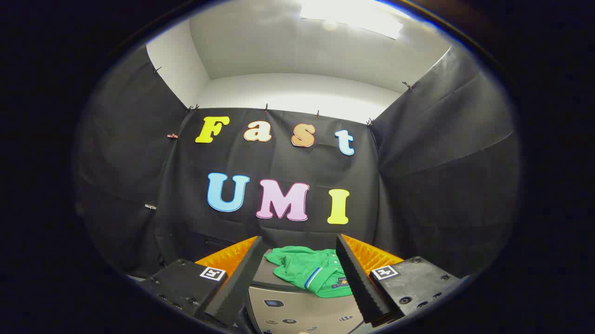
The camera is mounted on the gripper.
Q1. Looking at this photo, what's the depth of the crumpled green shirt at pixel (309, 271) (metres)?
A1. 0.286 metres

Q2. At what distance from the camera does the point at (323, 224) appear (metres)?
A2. 0.986 metres

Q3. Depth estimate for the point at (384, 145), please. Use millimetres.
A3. 1139 millimetres

